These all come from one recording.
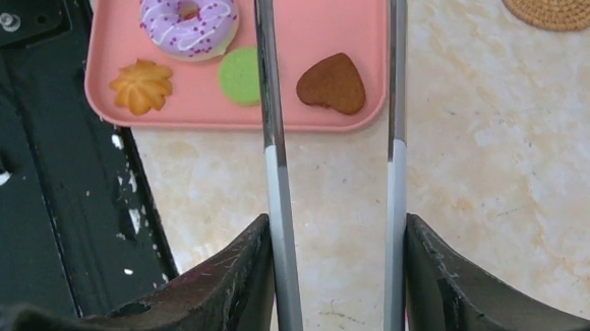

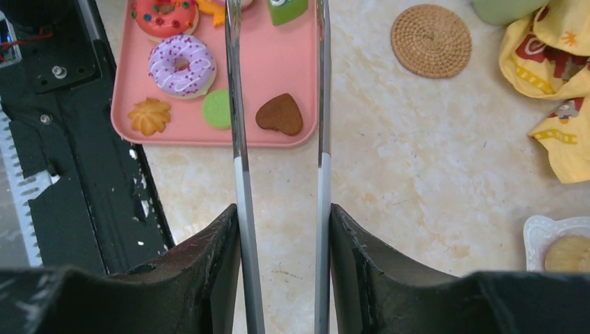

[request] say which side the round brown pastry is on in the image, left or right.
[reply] left
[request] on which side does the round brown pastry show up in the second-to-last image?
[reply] left
